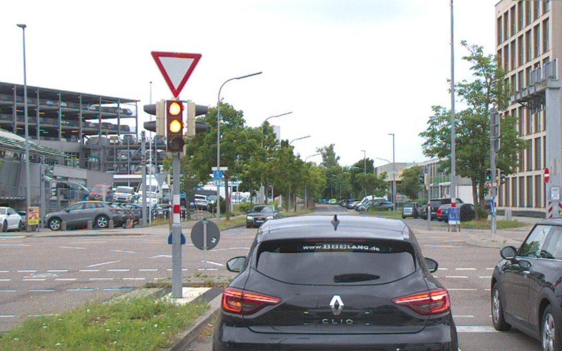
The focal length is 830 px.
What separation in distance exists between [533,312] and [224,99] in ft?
166

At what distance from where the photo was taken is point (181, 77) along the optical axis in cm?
1393

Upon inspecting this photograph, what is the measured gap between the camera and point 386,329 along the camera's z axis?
17.3 feet

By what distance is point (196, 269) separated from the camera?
20184 mm

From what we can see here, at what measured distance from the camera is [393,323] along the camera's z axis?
5277 mm

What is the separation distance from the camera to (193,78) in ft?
45.9

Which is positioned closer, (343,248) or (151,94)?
(343,248)

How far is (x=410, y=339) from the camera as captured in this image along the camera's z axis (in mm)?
5286

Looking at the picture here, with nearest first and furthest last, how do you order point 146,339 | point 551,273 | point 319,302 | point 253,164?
point 319,302
point 551,273
point 146,339
point 253,164

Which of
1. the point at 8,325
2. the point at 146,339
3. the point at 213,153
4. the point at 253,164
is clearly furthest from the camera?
the point at 253,164

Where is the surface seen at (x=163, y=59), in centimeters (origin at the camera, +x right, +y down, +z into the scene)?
(-190, -180, 1384)

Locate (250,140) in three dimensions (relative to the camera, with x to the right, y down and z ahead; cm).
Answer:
(-211, -233, 5758)

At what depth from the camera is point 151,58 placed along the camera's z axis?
13423 millimetres

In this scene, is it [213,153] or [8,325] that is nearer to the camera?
[8,325]

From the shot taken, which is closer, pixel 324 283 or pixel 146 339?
pixel 324 283

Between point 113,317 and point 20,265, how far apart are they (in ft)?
40.1

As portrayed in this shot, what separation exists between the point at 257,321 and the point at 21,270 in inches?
641

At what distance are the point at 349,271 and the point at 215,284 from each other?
10837 mm

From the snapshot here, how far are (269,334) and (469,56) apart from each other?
54326 millimetres

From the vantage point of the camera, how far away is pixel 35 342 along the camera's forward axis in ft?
27.8

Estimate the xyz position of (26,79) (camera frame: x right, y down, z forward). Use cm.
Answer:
(-1304, -468, 4416)

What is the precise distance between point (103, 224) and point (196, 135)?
9191mm

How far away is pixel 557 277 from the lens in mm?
7584
